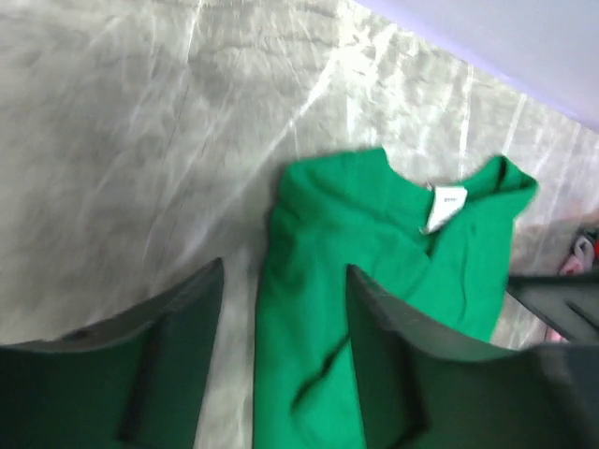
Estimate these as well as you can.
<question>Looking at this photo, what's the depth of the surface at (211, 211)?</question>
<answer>Approximately 15.3 cm.</answer>
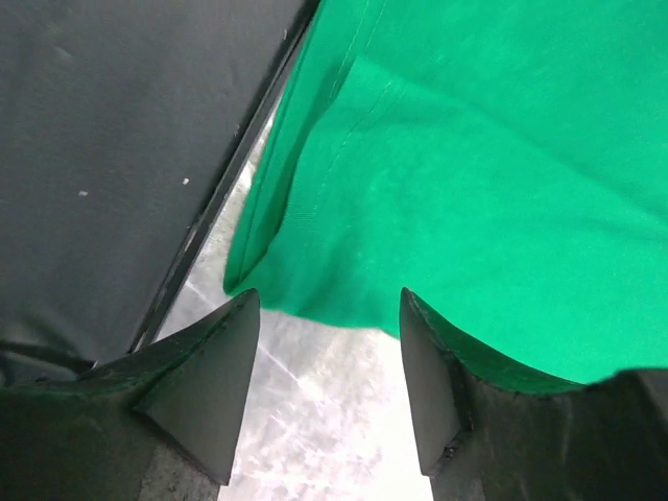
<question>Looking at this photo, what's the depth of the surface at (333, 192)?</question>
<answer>Approximately 16.5 cm.</answer>
